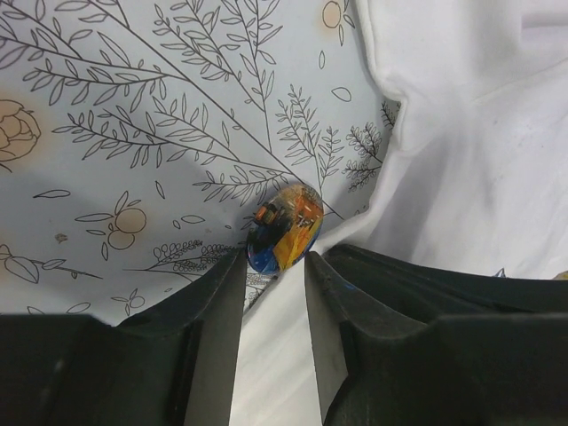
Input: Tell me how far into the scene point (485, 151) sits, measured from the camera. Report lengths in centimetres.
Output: 22.6cm
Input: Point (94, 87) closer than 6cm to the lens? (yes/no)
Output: no
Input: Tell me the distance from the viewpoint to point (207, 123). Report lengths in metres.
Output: 0.114m
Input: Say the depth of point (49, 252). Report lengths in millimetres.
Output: 106mm
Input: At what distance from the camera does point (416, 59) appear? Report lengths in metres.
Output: 0.151m
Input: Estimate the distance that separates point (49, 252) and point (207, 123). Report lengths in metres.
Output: 0.063m
